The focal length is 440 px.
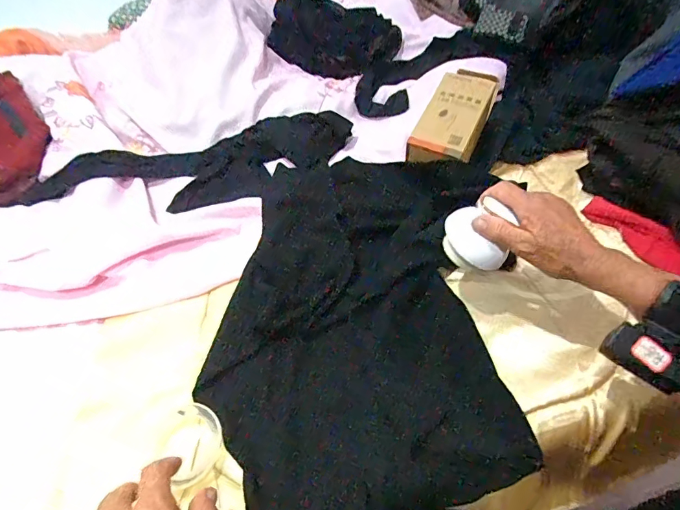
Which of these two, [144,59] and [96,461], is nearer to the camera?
[96,461]

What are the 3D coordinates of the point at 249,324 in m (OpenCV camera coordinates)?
(-0.103, 0.082, 0.522)

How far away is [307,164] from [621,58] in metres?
0.56

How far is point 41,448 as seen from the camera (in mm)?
489

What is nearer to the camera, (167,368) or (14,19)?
(167,368)

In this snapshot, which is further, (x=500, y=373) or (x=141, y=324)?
(x=141, y=324)

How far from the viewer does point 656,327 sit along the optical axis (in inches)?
13.85

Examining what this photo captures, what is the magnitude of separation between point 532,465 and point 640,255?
1.044ft

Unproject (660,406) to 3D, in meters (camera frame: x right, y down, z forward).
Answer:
(0.308, 0.146, 0.390)

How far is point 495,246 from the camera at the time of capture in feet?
1.47

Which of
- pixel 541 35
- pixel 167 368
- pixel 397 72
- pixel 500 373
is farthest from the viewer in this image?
pixel 397 72

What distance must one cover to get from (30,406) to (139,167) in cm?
38.3

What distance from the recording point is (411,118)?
791 mm

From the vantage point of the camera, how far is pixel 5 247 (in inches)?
26.52

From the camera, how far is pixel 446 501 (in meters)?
0.42

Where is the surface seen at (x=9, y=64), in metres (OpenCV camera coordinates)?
(-0.616, -0.356, 0.916)

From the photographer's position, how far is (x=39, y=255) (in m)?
0.66

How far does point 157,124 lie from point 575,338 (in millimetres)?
737

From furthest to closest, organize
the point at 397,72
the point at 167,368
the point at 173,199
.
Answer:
the point at 397,72 → the point at 173,199 → the point at 167,368

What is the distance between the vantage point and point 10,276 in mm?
647

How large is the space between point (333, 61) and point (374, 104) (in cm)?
17.9

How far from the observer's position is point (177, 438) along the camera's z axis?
1.458 feet

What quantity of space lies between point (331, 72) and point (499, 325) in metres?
0.71
